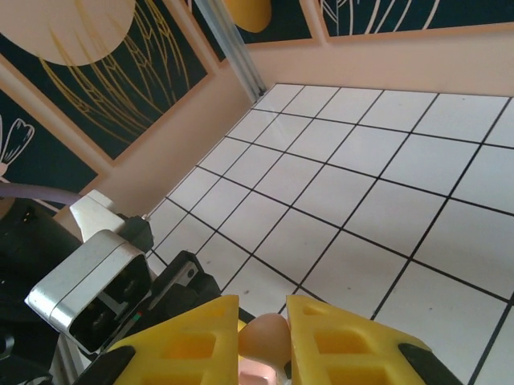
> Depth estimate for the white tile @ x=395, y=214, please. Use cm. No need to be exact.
42
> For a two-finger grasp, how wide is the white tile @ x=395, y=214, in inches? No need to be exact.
4
